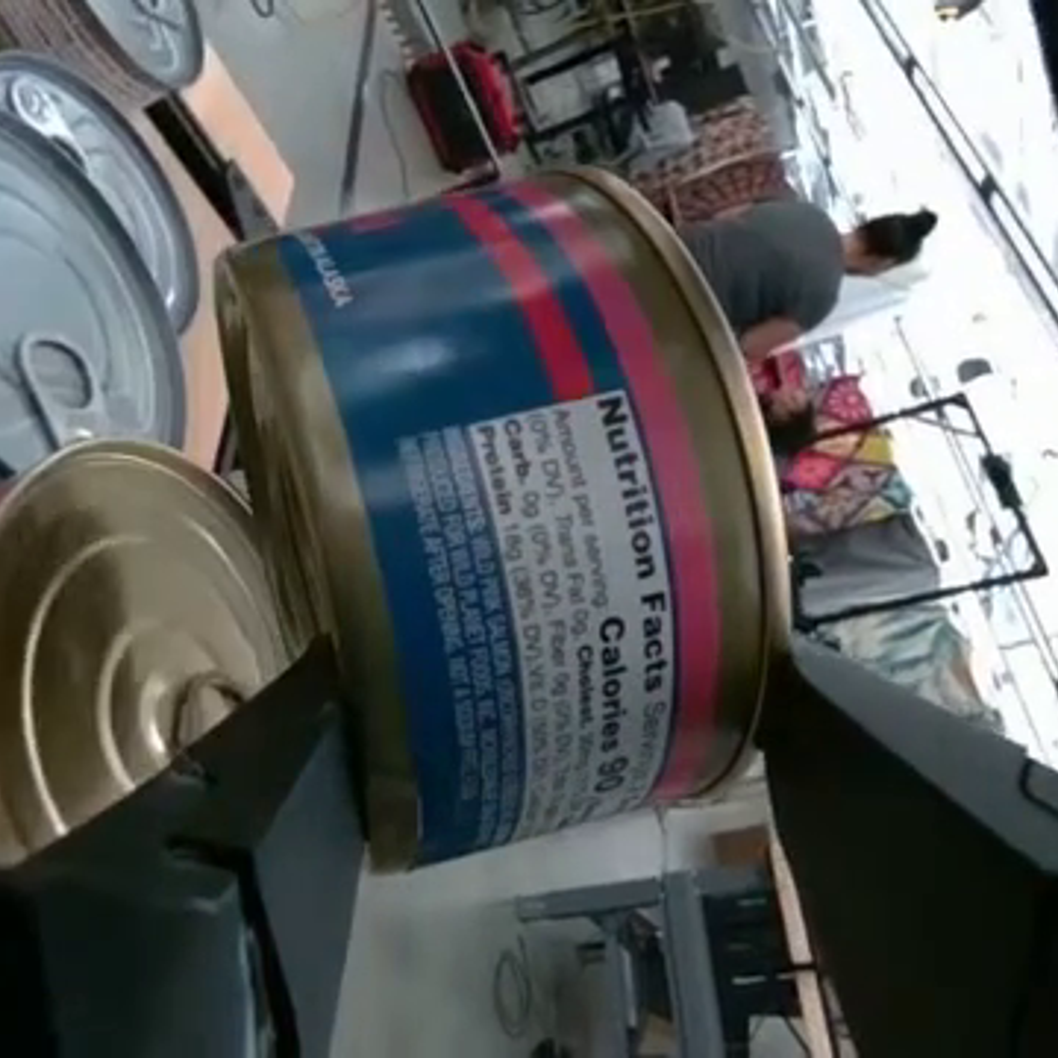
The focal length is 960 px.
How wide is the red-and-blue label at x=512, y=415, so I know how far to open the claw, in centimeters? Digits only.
3.2
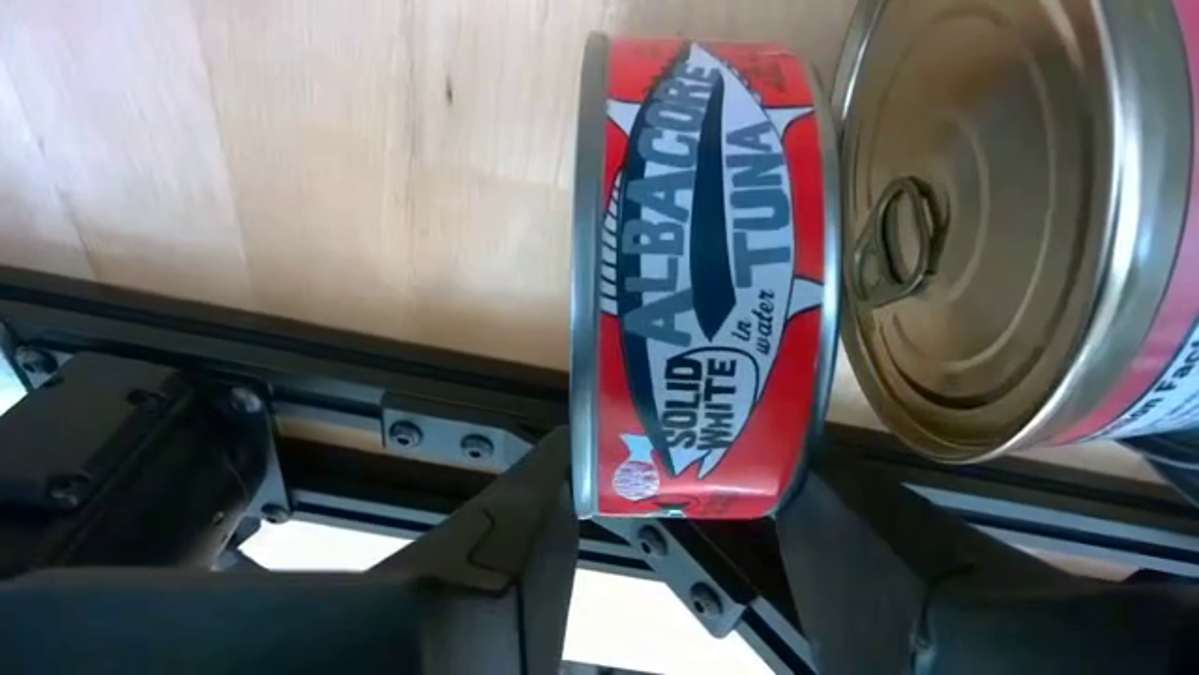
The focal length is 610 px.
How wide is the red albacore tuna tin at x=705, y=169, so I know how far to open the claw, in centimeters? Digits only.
3.3
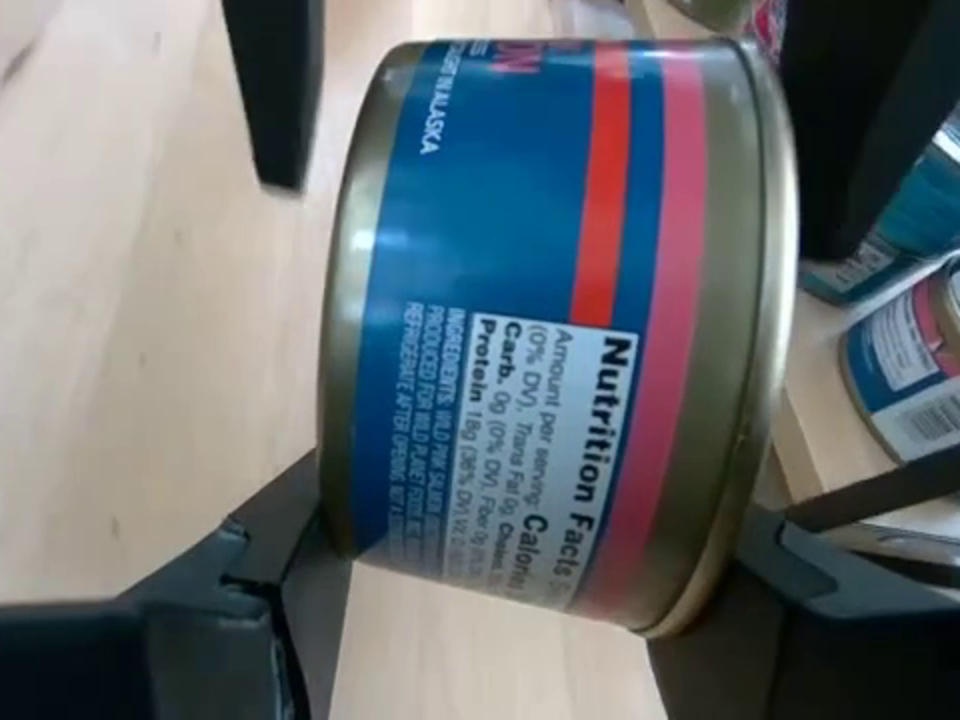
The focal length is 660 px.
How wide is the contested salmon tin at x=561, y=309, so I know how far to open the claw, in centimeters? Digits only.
4.7
